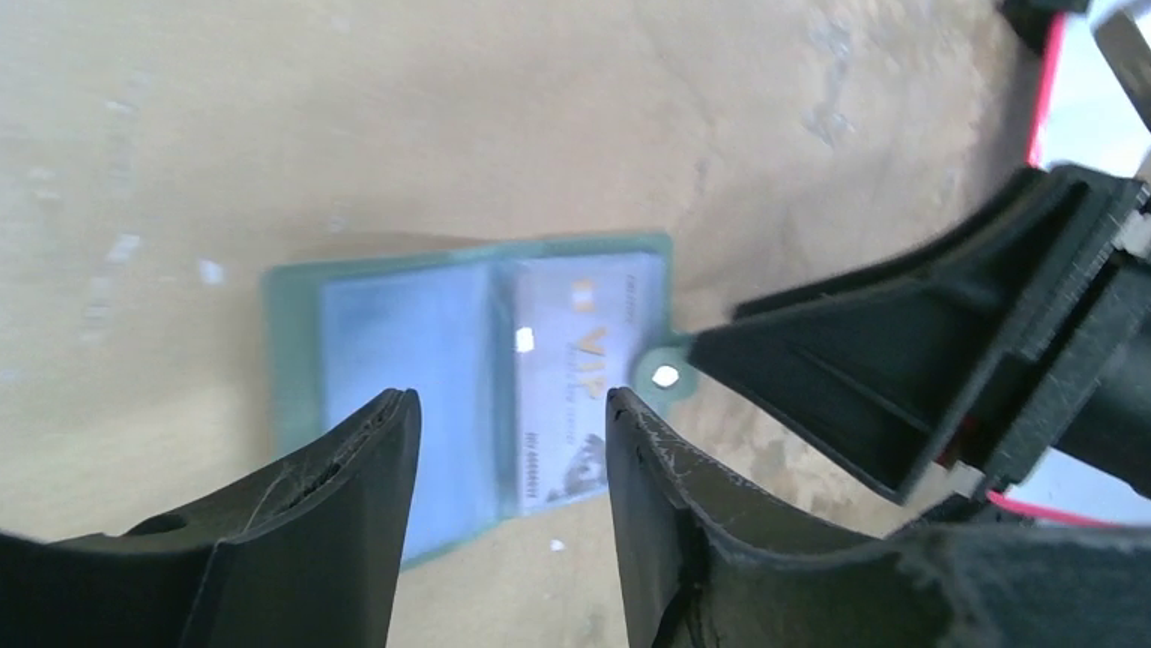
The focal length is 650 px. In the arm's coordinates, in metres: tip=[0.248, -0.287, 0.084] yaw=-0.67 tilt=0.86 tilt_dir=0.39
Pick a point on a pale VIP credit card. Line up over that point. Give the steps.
Pale VIP credit card: at (589, 306)
Spot straight below the gripper: (406, 347)
Gap right in the image: about 0.070 m
Gap up in the image: about 0.010 m
Image right, in the arm's axes = (cos(yaw), sin(yaw)) = (cos(-0.67), sin(-0.67)) = (0.784, -0.621)
Image up, in the arm's axes = (-sin(yaw), cos(yaw)) = (0.621, 0.784)
Move = gap right * image right + gap up * image up = 0.070 * (0.784, -0.621) + 0.010 * (0.621, 0.784) = (0.061, -0.036) m
Target = tip + move = (0.248, -0.287) + (0.061, -0.036) = (0.309, -0.323) m
Length of the move = sqrt(0.061^2 + (-0.036)^2) = 0.071 m
Lined up to begin with (within 0.02 m)? 0.071 >= 0.02, so no
